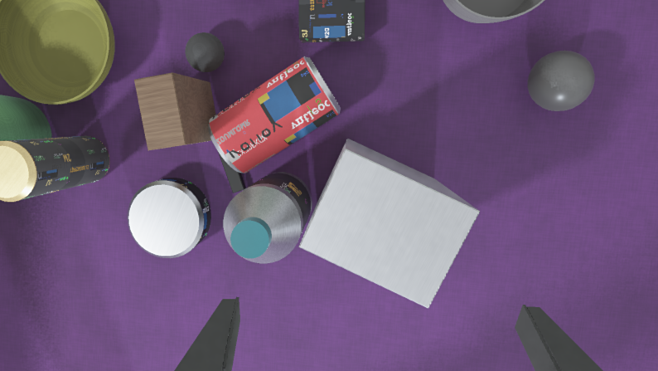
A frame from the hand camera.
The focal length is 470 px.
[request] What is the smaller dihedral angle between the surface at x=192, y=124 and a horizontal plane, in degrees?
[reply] 90
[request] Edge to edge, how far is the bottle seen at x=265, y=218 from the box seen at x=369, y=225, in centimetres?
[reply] 0.6
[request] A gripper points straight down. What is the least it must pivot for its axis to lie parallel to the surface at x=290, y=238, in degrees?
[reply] 33
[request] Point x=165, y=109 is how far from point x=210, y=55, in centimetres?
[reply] 9.5
